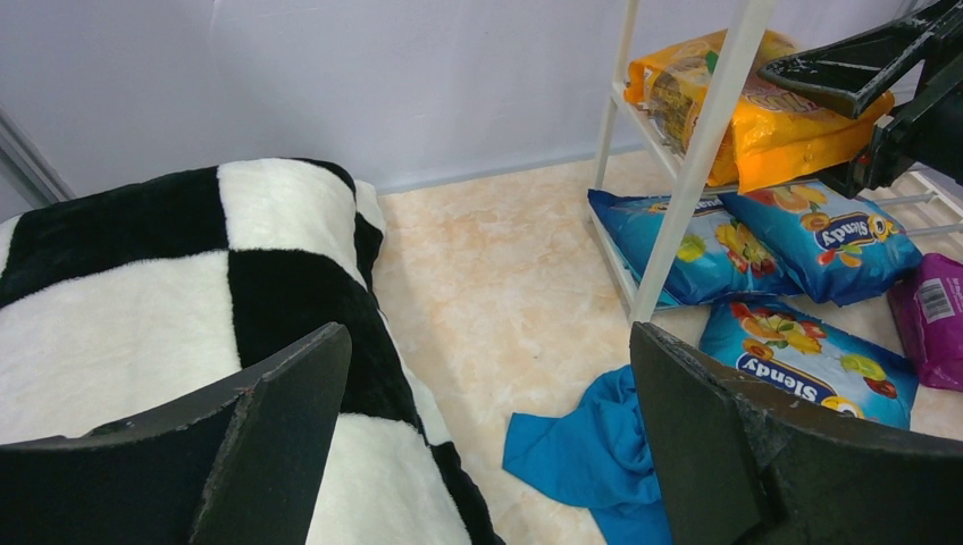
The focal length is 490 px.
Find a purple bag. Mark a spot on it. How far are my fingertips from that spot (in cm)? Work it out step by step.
Where the fingertips would meet: at (489, 336), depth ≈ 14.9 cm
Purple bag: at (928, 294), depth ≈ 48.2 cm
Ahead = object depth - fingertip depth = 48.2 - 14.9 = 33.3 cm
Right of the fingertips ≈ 43.6 cm
Down from the fingertips ≈ 0.3 cm
Straight-line distance = sqrt(ahead^2 + right^2 + down^2) = sqrt(33.3^2 + 43.6^2 + 0.3^2) = 54.9 cm
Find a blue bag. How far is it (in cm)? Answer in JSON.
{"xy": [844, 246], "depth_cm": 49.5}
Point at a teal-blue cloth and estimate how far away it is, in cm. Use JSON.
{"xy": [576, 454], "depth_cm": 41.8}
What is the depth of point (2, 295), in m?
0.334
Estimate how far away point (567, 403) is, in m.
0.476
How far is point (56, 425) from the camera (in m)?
0.255
